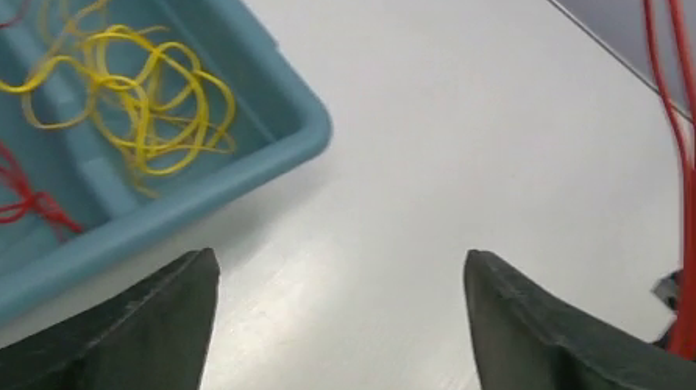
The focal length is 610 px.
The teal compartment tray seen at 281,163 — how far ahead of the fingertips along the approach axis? 0.168 meters.
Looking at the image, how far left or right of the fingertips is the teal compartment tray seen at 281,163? 0.043 meters to the left.
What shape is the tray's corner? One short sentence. The tray's corner is rounded.
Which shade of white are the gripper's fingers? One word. Black
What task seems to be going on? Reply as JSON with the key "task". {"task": "sorting cords or cables by colour into a tray"}
